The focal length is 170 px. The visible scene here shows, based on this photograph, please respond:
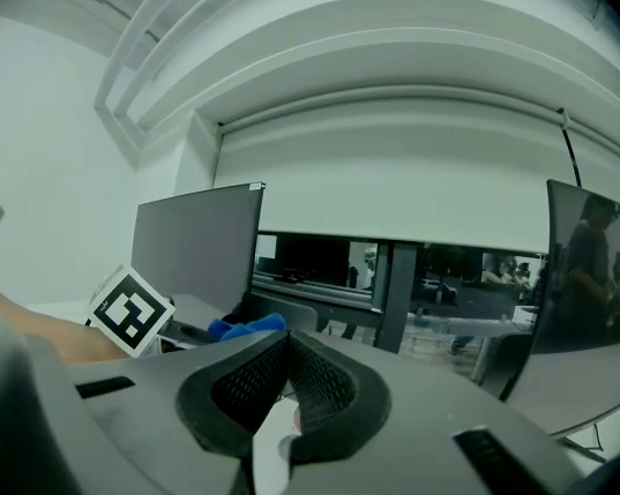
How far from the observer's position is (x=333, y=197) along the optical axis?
61.7cm

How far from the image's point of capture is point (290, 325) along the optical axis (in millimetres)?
328

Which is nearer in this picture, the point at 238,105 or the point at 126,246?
the point at 238,105

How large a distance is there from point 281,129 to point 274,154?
12.9cm

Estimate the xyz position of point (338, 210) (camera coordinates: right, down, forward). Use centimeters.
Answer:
(10.2, -12.9, 60.8)

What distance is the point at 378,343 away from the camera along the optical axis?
1.845ft

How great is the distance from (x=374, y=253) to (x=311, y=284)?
0.31 meters

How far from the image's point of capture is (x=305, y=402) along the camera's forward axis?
0.266 feet

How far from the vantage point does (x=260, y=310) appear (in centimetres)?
35.2

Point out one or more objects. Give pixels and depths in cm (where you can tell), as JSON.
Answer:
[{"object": "dark monitor", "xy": [196, 244], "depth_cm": 30.2}, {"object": "blue cloth", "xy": [248, 327]}]

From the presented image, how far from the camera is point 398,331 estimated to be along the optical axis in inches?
21.51

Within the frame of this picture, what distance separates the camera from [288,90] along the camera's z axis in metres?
0.61

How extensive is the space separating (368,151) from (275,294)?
0.69 meters

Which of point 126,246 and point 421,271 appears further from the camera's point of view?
point 126,246

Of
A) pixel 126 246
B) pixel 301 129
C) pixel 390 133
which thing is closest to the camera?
pixel 390 133

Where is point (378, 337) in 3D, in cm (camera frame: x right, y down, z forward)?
(24.6, 31.6, 56.8)

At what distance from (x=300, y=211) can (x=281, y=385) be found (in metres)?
0.61

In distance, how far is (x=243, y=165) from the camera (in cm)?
78.1
